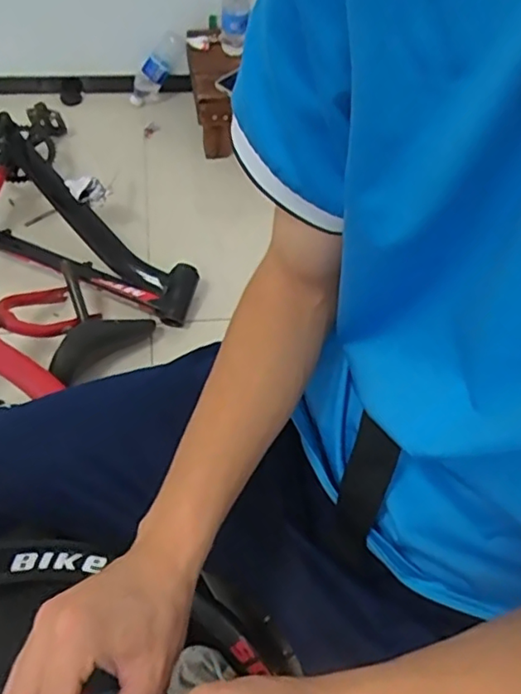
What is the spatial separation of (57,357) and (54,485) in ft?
1.874

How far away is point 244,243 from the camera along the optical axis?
1367mm

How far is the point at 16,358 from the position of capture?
1.005 meters

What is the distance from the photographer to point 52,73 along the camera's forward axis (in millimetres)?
1549

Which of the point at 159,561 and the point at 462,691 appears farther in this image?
the point at 159,561

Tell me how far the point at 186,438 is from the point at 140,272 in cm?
86.7

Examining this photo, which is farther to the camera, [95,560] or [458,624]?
[95,560]

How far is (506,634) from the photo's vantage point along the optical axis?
1.119ft

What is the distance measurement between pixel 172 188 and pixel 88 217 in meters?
0.278

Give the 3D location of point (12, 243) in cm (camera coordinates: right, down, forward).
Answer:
(-52.1, -21.8, 124.5)

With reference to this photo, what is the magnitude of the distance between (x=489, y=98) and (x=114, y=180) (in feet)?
4.252

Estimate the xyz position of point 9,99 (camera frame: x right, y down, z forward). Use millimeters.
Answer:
(-636, -627, 1492)

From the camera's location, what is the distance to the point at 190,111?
1.597 metres

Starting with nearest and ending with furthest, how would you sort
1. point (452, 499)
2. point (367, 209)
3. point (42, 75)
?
point (367, 209)
point (452, 499)
point (42, 75)

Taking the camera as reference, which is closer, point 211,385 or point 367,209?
point 367,209

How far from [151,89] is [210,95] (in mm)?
319

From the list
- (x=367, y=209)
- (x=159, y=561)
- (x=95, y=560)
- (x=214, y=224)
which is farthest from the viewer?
(x=214, y=224)

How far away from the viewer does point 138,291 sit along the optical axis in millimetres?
1205

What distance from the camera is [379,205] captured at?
0.298 meters

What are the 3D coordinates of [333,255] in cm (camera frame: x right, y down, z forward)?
(4.8, -6.1, 39.7)

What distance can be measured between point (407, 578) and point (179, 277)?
875 millimetres

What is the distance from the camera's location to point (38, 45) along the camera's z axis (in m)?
1.459

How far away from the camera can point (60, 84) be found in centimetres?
157.7
